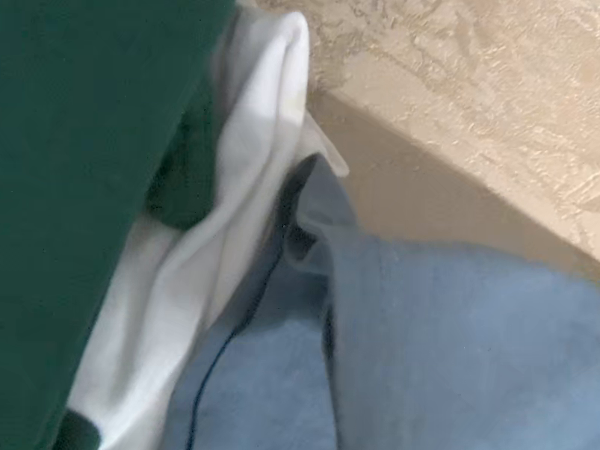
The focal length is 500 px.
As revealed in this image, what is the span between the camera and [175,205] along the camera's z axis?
0.458 ft

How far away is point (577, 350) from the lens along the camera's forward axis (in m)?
0.192

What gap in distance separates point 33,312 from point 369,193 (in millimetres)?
116

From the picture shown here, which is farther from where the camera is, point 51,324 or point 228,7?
point 228,7

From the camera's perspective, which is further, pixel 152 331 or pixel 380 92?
pixel 380 92

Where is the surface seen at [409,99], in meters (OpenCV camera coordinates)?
(0.046, -0.049, 0.202)

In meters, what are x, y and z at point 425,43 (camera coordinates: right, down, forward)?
(0.054, -0.072, 0.209)

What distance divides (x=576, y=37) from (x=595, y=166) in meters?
0.062

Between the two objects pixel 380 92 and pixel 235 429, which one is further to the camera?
pixel 380 92

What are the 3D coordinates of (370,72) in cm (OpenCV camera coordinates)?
(2.9, -5.7, 20.0)

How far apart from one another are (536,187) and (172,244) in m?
0.156

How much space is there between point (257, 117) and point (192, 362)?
0.219 feet

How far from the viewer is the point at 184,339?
5.65 inches

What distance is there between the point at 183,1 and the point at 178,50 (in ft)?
0.047

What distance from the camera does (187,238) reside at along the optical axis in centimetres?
14.2

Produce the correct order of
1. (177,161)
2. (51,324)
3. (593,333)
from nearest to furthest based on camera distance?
(51,324) < (177,161) < (593,333)

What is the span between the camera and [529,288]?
0.631ft

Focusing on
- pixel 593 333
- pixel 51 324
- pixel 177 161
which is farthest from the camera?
pixel 593 333

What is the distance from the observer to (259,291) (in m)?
0.153

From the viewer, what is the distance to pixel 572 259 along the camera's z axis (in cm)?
20.9

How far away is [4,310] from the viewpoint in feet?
0.372

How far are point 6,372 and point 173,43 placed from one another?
7.9cm

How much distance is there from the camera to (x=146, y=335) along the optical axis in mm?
141
